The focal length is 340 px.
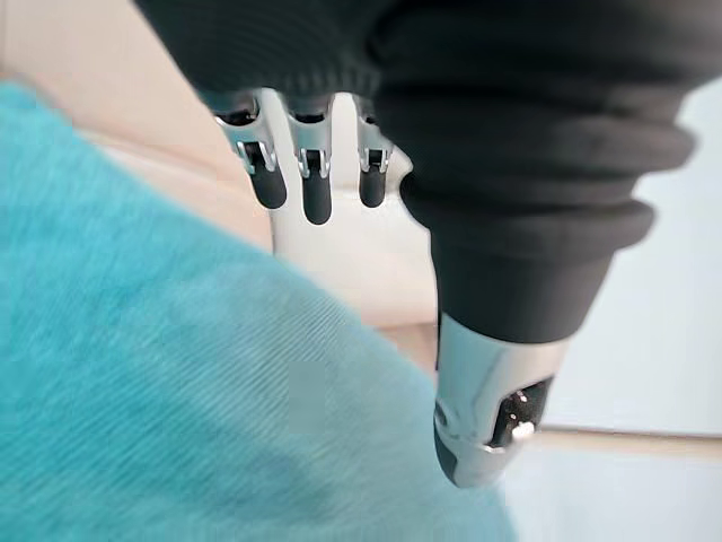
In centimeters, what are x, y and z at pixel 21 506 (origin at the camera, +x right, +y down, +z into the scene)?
(-7.1, 4.6, 6.7)

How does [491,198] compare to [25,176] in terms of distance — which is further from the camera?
[25,176]

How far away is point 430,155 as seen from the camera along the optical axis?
0.174 feet

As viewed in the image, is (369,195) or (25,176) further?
(369,195)

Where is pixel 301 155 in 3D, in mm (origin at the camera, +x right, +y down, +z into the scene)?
(-30, -55, 151)

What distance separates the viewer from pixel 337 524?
4.05 inches

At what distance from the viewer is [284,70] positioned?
0.062m

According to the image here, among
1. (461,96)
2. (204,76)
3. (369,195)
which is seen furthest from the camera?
(369,195)

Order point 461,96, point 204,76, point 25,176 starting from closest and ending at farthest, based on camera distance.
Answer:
point 461,96 < point 204,76 < point 25,176

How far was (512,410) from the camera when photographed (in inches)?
2.67

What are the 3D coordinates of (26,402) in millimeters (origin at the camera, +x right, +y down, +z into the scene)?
(-79, 28, 78)

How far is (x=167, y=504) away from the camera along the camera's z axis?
0.270ft

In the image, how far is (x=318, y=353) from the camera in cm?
12.1

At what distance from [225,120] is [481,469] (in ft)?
0.409

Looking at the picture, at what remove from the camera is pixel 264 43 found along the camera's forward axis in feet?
0.191

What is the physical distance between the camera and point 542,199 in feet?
0.163

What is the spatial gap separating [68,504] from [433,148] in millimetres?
102

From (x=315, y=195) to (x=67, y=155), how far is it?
3.67 inches

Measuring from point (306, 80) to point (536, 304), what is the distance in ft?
0.187

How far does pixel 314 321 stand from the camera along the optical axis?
12.6 centimetres

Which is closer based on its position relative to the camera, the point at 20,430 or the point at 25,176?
the point at 20,430
